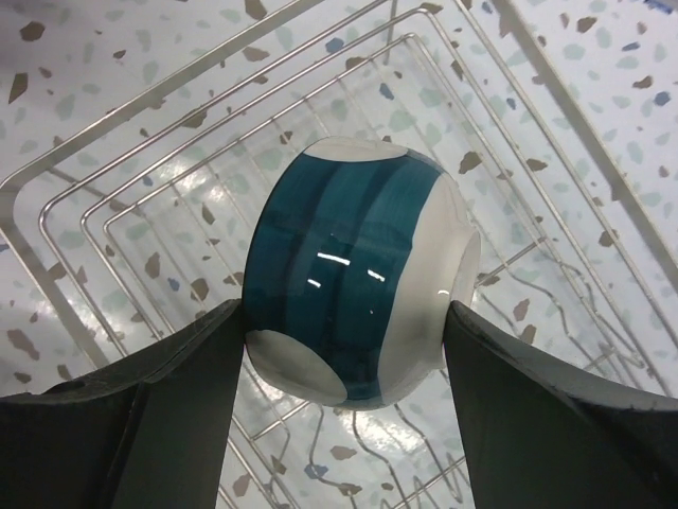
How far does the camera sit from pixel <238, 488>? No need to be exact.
33 cm
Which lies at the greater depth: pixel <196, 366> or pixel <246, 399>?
pixel <246, 399>
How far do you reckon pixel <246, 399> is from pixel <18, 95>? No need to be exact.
30 cm
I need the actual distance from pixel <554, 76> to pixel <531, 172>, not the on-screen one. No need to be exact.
9 cm
